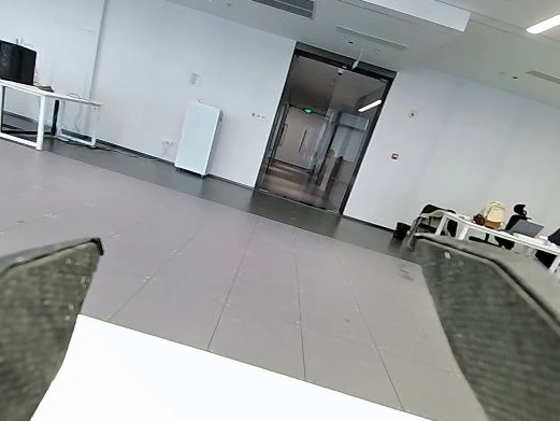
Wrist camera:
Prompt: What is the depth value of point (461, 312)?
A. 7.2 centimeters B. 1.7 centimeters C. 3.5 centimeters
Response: A

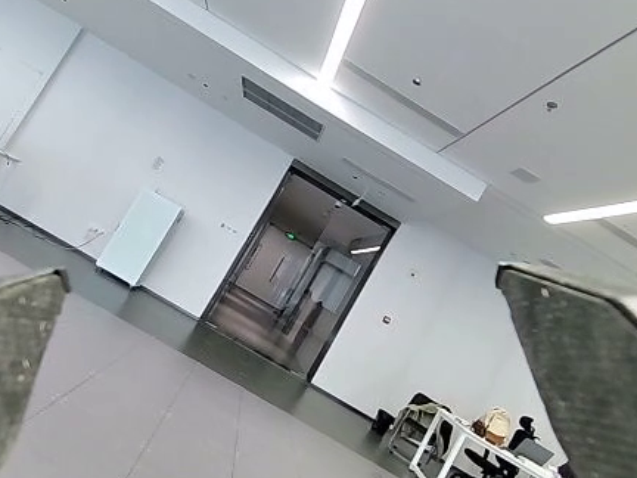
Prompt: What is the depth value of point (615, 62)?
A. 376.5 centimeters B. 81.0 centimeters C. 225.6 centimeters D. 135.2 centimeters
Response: C

